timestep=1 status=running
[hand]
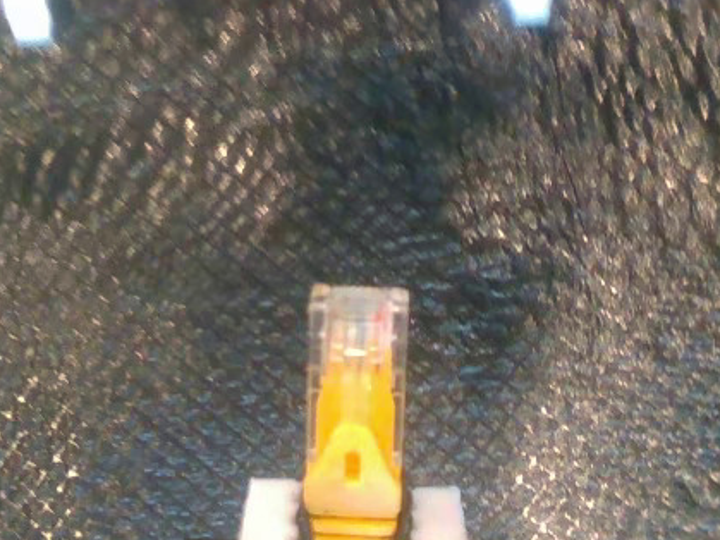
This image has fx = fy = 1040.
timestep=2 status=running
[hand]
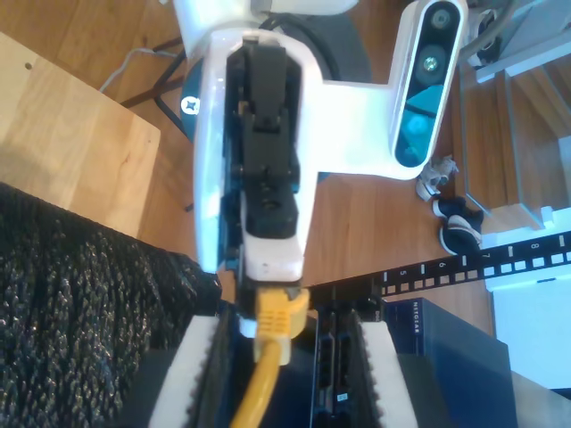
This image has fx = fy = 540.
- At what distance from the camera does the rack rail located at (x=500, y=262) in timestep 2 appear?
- Seen from the camera, the rack rail located at (x=500, y=262) in timestep 2 lies at a depth of 20.2 inches.
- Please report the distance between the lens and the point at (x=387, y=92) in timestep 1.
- The depth of the point at (x=387, y=92) in timestep 1 is 15.6 inches.
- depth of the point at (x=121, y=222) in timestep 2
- The point at (x=121, y=222) in timestep 2 is at a depth of 25.6 inches.
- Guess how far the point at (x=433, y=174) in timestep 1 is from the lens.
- The camera is separated from the point at (x=433, y=174) in timestep 1 by 15.6 inches.
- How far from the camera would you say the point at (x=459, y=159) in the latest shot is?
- The distance from the camera to the point at (x=459, y=159) in the latest shot comes out to 150.2 inches.
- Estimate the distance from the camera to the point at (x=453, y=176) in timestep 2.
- Seen from the camera, the point at (x=453, y=176) in timestep 2 lies at a depth of 149.6 inches.
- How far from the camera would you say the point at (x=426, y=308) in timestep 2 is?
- Looking through the camera, the point at (x=426, y=308) in timestep 2 is about 20.7 inches away.
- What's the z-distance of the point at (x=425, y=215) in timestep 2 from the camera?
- The point at (x=425, y=215) in timestep 2 is at a depth of 134.5 inches.
